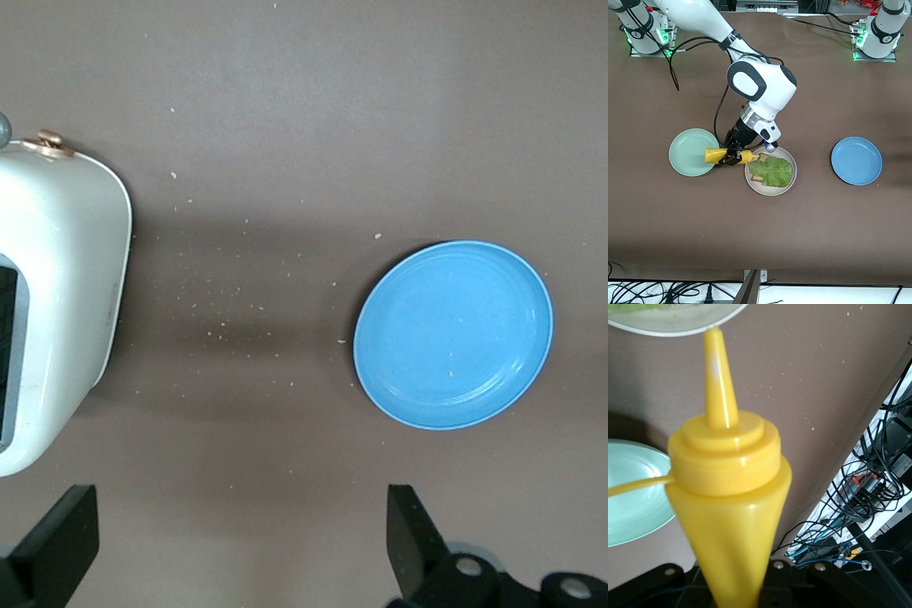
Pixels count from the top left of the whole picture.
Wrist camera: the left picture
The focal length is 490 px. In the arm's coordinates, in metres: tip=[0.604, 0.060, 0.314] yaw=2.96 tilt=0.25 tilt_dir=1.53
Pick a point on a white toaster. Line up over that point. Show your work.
White toaster: pixel (56, 255)
Spot straight below the gripper: (250, 262)
Offset right in the image ≈ -0.117 m
Offset up in the image ≈ 0.048 m
Image right, in the arm's axes = (cos(yaw), sin(yaw)) = (cos(2.96), sin(2.96)) = (-0.984, 0.181)
Image up, in the arm's axes = (-sin(yaw), cos(yaw)) = (-0.181, -0.984)
Move = offset right × image right + offset up × image up = -0.117 × (-0.984, 0.181) + 0.048 × (-0.181, -0.984) = (0.106, -0.068) m
New position = tip + move = (0.604, 0.060) + (0.106, -0.068) = (0.710, -0.008) m
Length of the move = √(0.106² + (-0.068)²) = 0.126 m
Already lined up (within 0.02 m)? 0.126 ≥ 0.02, so no
